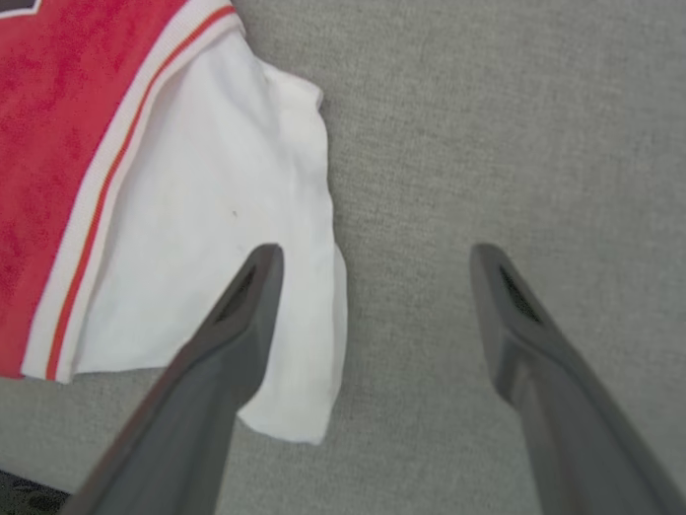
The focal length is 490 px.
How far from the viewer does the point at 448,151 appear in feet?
0.608

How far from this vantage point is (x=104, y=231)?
0.187 metres

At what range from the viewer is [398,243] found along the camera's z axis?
0.185 meters

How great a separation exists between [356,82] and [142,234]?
10.2 cm

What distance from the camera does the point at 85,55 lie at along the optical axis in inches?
7.45

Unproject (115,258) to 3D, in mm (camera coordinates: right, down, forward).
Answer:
(-87, 0, 189)

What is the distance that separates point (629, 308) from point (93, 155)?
214 mm

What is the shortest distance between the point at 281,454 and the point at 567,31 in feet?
0.663

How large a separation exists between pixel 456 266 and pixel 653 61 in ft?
0.387

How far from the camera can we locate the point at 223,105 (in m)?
0.180

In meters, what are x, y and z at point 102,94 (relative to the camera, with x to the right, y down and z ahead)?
(-0.093, -0.063, 0.187)

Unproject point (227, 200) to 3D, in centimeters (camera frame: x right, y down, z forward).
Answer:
(-4.4, -2.2, 18.4)

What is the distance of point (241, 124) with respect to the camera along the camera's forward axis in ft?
0.590

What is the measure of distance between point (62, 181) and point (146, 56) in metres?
0.058

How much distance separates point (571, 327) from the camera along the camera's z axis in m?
0.180

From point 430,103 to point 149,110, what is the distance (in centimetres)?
10.8

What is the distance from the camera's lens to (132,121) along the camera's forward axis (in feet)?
0.605

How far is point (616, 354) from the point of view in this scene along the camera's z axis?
0.588ft
